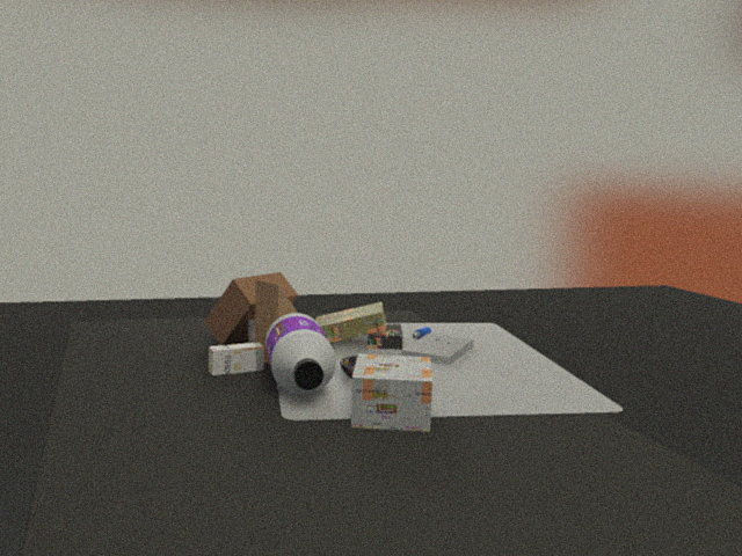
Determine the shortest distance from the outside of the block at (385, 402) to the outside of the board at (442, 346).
0.153 metres

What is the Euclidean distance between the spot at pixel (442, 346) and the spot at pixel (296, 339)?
0.268 metres

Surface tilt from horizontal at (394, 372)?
0 deg

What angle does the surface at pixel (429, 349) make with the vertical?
88 deg

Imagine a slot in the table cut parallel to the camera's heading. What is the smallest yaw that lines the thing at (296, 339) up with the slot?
12 deg

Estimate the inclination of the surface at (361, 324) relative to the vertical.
0 deg

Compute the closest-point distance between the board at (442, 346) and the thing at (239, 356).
0.184 metres

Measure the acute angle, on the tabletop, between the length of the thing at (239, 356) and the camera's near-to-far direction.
62 deg

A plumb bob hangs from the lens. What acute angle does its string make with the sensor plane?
9 deg

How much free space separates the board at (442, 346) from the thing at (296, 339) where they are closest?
0.118 metres

